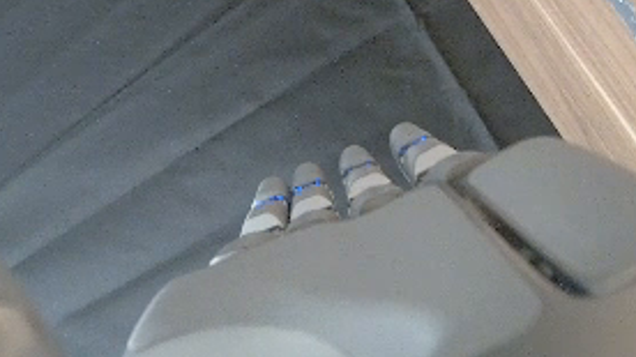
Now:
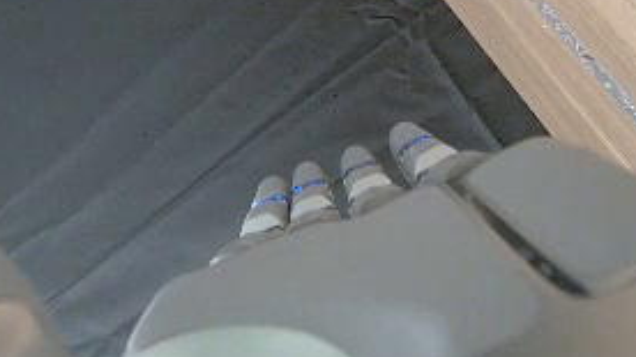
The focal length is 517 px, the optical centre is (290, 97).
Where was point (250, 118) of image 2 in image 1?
[166, 32]
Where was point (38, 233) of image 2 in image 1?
out of view
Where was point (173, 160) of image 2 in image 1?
[77, 78]
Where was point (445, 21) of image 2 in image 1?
out of view
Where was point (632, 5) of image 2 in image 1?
out of view
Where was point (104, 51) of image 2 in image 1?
out of view
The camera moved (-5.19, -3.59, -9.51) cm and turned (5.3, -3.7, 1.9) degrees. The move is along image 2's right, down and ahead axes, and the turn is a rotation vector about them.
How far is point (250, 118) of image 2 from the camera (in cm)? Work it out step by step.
In image 1: (166, 32)
Lens distortion: small
With the camera's turn undone = (166, 32) rotated by (-5.3, 3.7, -1.9) degrees = (200, 84)
Shift in x = 200 - 250 = -50 px
Pixels from centre = 200 - 290 = -90 px
Depth = (focal length * move right - pixels from centre * move ahead) / shift = (517 * (-5.19) - (-90) * (-9.51)) / (-50) = (-2683.23 - 855.9) / (-50) = -3539.13 / (-50) = 70.8 cm
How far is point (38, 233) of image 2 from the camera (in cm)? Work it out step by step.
In image 1: out of view, so can't triangulate
Depth by eye ≈ 79.0 cm
